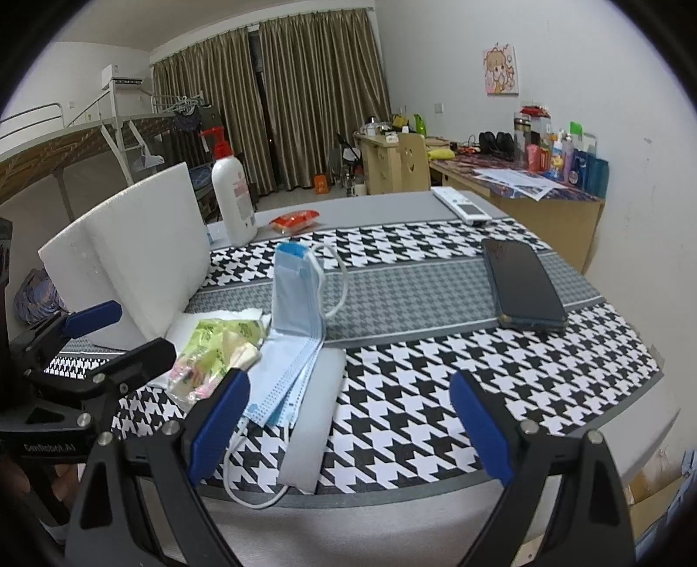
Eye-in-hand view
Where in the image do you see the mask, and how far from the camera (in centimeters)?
column 292, row 314, 21.0 centimetres
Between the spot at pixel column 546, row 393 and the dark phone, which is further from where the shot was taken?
The dark phone, I'd say.
